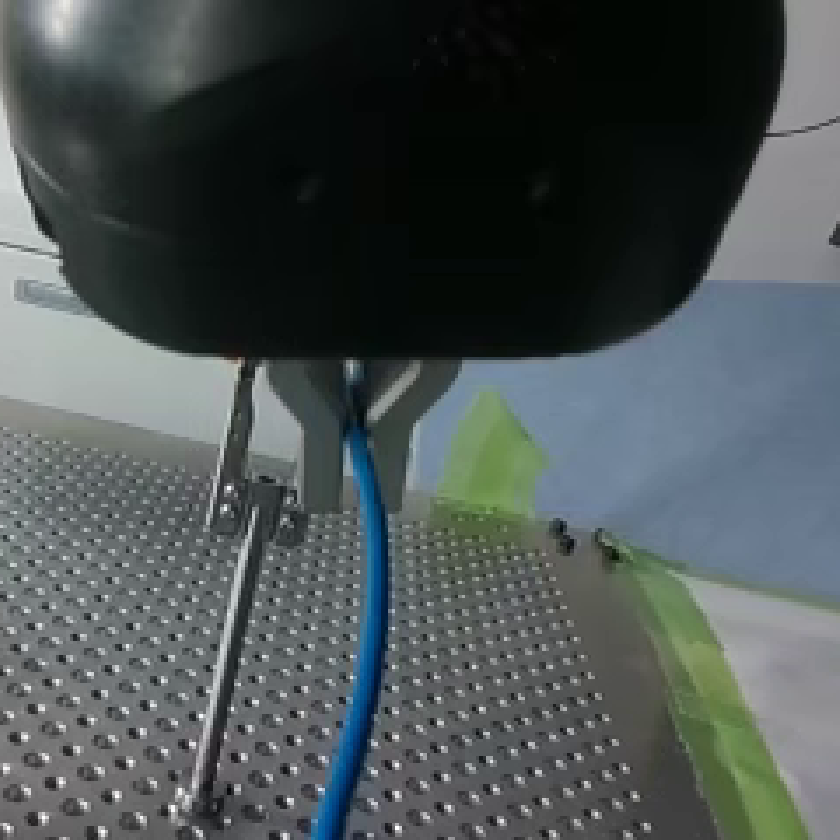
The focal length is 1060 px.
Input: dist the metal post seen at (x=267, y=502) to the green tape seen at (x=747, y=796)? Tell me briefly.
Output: Around 271 millimeters.
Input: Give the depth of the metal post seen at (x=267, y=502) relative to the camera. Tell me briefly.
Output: 338 millimeters from the camera.
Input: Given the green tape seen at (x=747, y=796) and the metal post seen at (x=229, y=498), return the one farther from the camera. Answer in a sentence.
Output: The green tape is the farther one.
